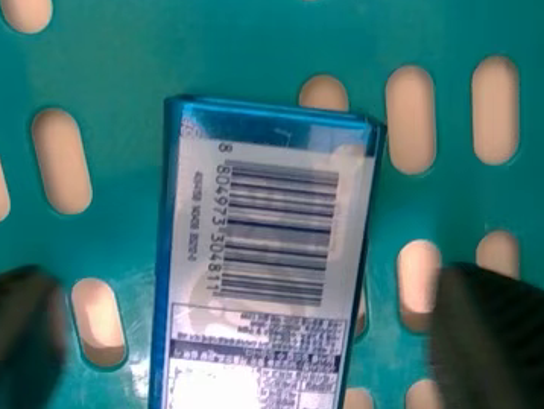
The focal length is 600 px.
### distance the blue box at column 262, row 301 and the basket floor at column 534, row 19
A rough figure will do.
8 centimeters

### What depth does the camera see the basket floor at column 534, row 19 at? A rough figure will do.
12 centimeters

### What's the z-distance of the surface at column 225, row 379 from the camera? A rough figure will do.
12 centimeters

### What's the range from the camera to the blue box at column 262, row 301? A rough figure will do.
11 centimeters

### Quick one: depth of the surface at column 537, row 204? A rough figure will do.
13 centimeters

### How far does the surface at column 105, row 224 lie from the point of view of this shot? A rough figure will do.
13 centimeters

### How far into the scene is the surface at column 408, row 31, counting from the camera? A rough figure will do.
12 centimeters

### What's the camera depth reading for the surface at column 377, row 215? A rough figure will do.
13 centimeters

